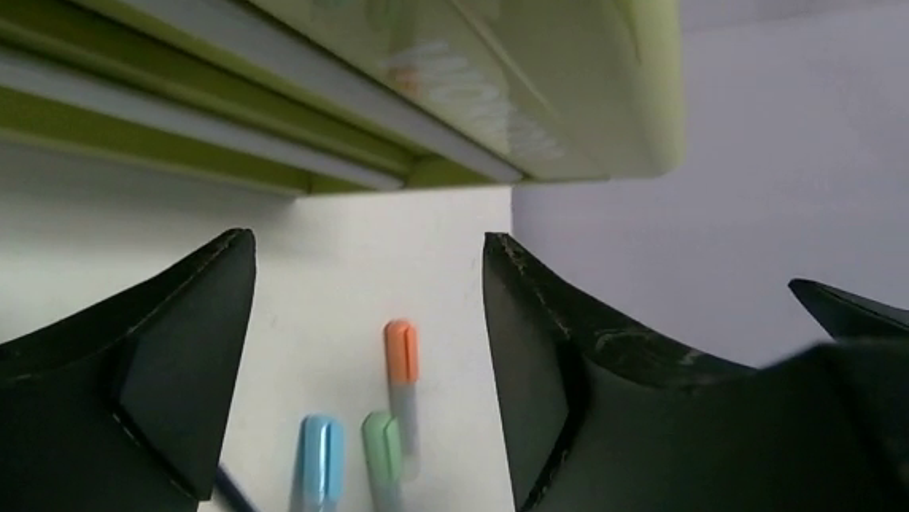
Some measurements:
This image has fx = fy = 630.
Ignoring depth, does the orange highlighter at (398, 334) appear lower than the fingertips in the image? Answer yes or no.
yes
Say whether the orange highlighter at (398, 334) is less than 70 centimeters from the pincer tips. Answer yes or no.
yes
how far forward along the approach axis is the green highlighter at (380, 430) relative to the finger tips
5.1 centimeters
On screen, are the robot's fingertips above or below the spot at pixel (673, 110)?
below
